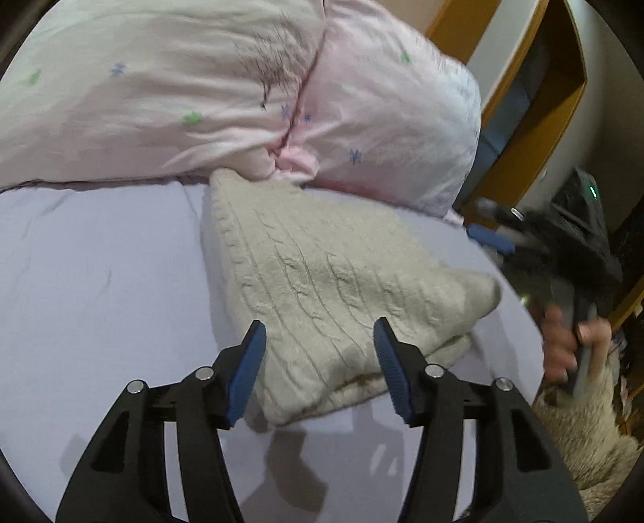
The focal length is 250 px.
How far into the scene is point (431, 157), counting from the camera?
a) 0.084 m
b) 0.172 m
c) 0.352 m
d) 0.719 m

c

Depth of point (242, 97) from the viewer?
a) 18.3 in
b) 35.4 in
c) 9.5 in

c

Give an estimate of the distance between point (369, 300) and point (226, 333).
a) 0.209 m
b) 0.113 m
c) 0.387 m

b

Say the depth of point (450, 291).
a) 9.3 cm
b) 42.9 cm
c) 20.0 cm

c

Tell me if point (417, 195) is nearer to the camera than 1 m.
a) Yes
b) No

a

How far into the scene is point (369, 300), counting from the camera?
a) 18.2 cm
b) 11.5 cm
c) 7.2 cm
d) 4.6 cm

a

